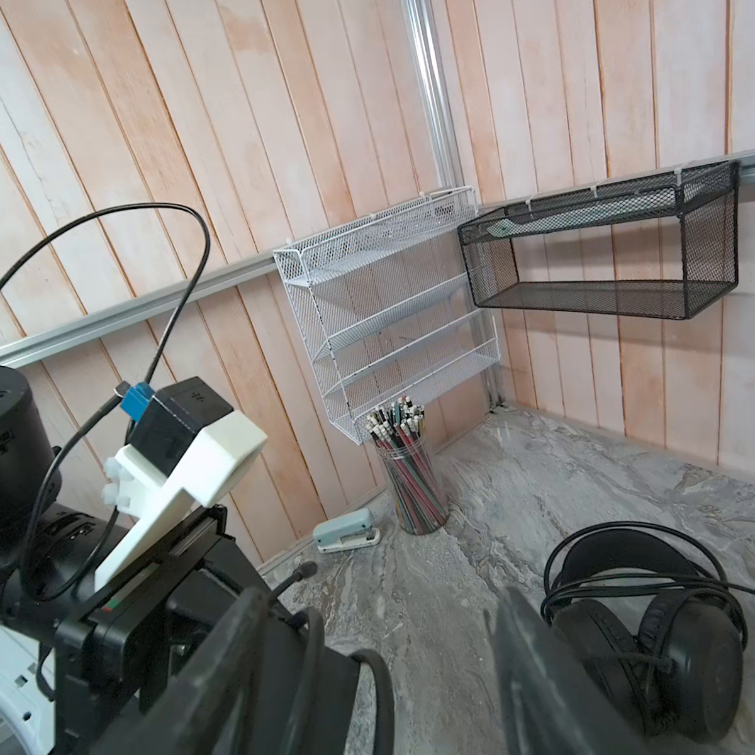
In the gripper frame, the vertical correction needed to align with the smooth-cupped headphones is 255mm down.
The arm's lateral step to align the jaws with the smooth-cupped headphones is 229mm right.
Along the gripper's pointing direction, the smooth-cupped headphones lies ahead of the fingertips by 129mm.
